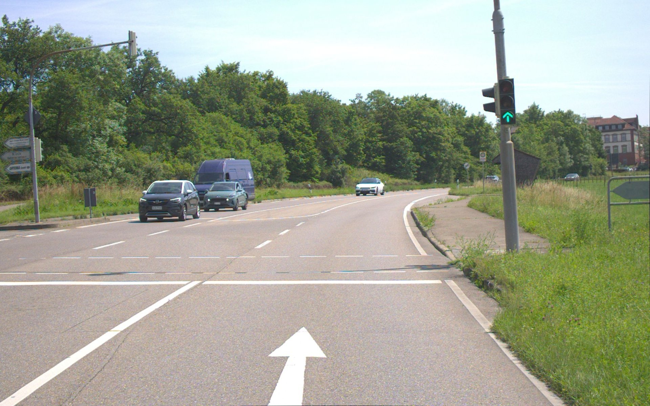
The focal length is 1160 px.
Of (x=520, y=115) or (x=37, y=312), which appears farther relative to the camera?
(x=520, y=115)

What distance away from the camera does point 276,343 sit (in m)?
10.7

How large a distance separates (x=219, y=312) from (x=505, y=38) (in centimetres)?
960

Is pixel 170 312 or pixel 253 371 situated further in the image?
pixel 170 312

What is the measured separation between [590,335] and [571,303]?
215 cm

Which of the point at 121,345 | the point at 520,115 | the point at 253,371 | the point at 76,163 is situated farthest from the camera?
the point at 76,163

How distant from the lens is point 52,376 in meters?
9.02

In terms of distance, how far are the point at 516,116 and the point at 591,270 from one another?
8.29 meters

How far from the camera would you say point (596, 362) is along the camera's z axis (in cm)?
853

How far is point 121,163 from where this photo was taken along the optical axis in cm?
7865

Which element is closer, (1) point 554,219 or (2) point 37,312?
(2) point 37,312

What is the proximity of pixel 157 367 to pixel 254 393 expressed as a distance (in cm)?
132

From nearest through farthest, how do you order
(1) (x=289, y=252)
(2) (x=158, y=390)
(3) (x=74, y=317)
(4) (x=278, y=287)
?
(2) (x=158, y=390) → (3) (x=74, y=317) → (4) (x=278, y=287) → (1) (x=289, y=252)

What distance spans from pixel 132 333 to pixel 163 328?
448mm

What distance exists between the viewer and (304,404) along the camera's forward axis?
788 centimetres

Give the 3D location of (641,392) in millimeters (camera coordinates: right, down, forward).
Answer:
(2036, 1233, 7407)

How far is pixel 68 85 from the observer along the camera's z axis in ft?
253

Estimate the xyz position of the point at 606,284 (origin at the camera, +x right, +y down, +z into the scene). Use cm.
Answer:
(317, 95, 1295)

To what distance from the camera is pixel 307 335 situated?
37.2 ft

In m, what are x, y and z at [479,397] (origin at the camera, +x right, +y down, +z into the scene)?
(1.11, 1.40, 8.22)

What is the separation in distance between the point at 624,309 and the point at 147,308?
562cm

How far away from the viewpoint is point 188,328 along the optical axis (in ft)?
38.9

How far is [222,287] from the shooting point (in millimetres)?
16209
